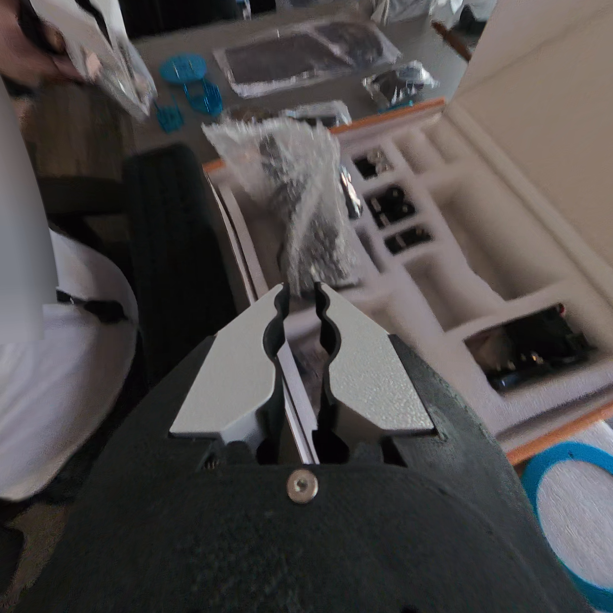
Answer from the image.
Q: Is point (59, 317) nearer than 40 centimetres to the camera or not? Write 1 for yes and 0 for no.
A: 1
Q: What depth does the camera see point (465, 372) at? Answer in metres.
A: The depth is 0.201 metres.
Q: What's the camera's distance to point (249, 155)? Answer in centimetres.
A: About 19.7 centimetres.
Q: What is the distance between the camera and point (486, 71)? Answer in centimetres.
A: Maybe 27.8 centimetres.
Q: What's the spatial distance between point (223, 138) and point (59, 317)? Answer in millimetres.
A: About 258 millimetres apart.
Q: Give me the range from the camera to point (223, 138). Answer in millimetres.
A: I'd estimate 197 millimetres.
